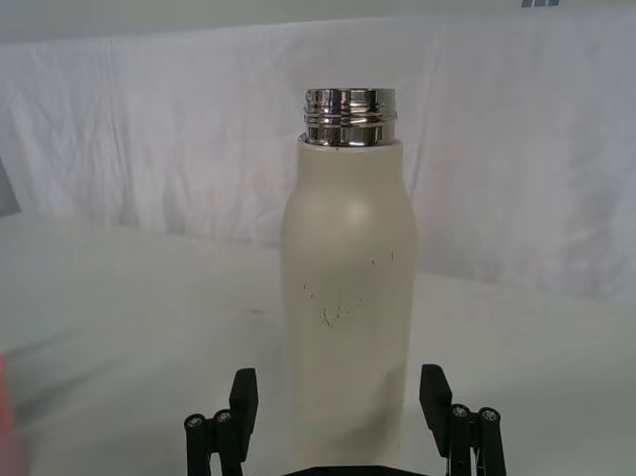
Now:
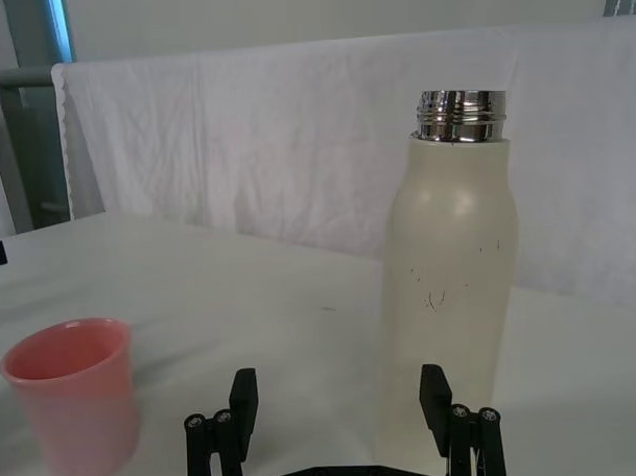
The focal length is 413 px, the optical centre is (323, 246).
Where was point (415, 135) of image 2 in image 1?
[303, 138]
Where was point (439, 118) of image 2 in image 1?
[325, 120]
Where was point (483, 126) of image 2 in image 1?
[372, 129]
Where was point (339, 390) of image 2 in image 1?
[261, 401]
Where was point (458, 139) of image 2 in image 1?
[348, 143]
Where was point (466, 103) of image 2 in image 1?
[352, 104]
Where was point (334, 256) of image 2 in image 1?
[267, 252]
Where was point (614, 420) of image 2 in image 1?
[529, 410]
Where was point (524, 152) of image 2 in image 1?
[450, 143]
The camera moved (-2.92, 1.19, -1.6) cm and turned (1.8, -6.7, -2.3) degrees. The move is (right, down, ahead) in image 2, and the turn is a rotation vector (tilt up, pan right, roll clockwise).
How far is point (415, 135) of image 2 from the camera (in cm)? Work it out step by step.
In image 1: (303, 138)
Lens distortion: small
Corrected for the turn = (303, 138) rotated by (-1.8, 6.7, 2.3) degrees = (355, 152)
Parallax in x = 355 - 415 = -60 px
Pixels from centre = 355 - 323 = 32 px
Depth = (focal length · move right - pixels from centre · move ahead) / parallax = (413 · (-2.92) - 32 · (-1.6)) / (-60) = (-1205.96 - (-51.2)) / (-60) = -1154.76 / (-60) = 19.2 cm
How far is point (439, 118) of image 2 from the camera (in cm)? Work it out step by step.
In image 1: (325, 120)
Lens distortion: small
Corrected for the turn = (325, 120) rotated by (-1.8, 6.7, 2.3) degrees = (378, 134)
Parallax in x = 378 - 439 = -61 px
Pixels from centre = 378 - 323 = 55 px
Depth = (focal length · move right - pixels from centre · move ahead) / parallax = (413 · (-2.92) - 55 · (-1.6)) / (-61) = (-1205.96 - (-88)) / (-61) = -1117.96 / (-61) = 18.3 cm
